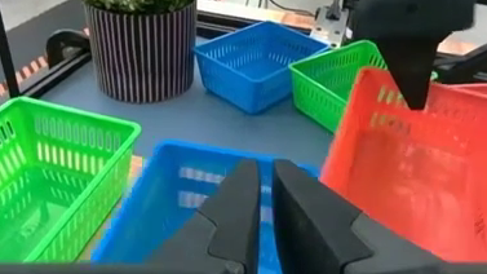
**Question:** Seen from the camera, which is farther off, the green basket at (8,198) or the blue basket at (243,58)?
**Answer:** blue basket

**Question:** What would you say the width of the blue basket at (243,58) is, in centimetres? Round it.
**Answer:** 17

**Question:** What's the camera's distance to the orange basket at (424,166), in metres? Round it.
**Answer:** 0.31

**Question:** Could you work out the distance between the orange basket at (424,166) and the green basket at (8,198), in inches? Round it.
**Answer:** 13

